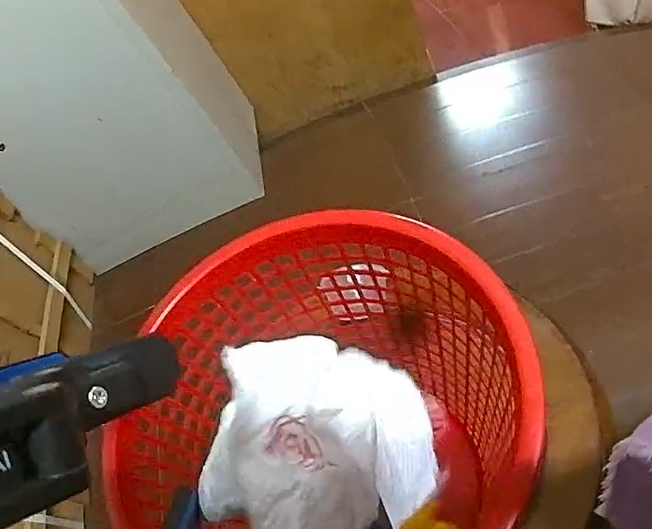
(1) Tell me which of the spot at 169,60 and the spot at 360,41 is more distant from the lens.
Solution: The spot at 360,41
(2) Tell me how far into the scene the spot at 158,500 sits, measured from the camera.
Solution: 0.227 m
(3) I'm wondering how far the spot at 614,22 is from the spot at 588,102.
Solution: 0.578 m
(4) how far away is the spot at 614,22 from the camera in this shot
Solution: 1.345 m
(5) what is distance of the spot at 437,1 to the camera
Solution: 1.717 m
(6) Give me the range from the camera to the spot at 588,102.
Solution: 1.081 m
